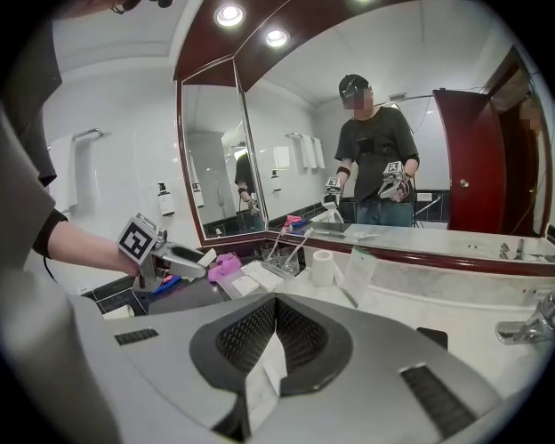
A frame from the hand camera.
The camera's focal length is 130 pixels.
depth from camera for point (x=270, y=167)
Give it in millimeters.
1058 mm

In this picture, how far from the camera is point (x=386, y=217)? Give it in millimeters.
750 mm

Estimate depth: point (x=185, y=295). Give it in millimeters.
436 mm

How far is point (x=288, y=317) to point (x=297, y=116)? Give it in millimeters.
1758 mm

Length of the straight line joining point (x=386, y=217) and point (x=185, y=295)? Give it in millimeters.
1189 mm

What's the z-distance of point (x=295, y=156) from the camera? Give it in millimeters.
1269 mm

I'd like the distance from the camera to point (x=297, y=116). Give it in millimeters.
1283 mm

